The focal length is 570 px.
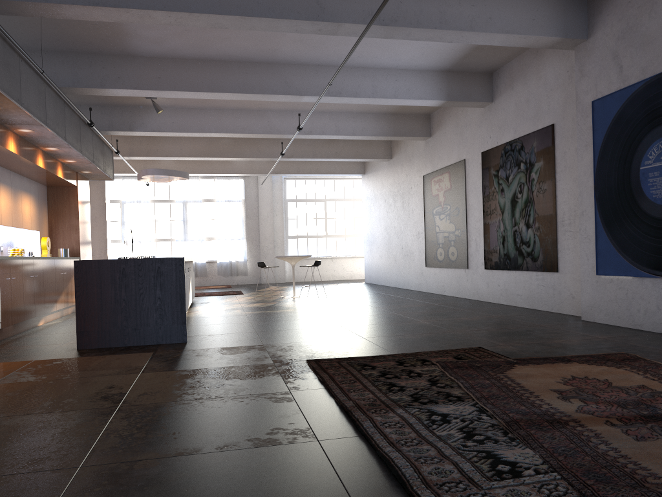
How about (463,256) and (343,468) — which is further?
(463,256)

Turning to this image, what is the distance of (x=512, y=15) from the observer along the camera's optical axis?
6.77 meters

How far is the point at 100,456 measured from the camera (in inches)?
108

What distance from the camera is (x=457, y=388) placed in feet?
12.5

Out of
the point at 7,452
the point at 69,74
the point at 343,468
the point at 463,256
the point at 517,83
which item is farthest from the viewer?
the point at 463,256

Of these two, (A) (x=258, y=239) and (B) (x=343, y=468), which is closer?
(B) (x=343, y=468)

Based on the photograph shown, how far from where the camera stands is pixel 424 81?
957 cm

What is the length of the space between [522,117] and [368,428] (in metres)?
7.22

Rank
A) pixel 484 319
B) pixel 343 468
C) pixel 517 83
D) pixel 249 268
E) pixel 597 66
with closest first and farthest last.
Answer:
pixel 343 468
pixel 597 66
pixel 484 319
pixel 517 83
pixel 249 268

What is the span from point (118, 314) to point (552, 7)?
618 cm

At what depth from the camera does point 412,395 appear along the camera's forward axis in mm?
3664

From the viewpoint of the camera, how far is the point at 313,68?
359 inches

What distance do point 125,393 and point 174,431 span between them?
3.71 ft

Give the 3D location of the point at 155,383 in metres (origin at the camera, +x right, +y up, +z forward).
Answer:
(-1.52, -0.93, 4.34)

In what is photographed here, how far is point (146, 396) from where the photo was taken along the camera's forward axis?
3.94m

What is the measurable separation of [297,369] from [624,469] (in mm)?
2850

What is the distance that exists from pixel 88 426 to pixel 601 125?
6234mm

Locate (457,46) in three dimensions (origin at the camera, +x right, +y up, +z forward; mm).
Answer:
(1516, 3186, 8526)

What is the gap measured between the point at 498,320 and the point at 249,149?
919 centimetres

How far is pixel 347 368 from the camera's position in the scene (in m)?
4.58

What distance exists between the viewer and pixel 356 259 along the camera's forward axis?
21.2 m

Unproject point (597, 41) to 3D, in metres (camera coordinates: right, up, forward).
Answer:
(2.89, 2.63, 6.85)

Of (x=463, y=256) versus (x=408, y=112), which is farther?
(x=408, y=112)
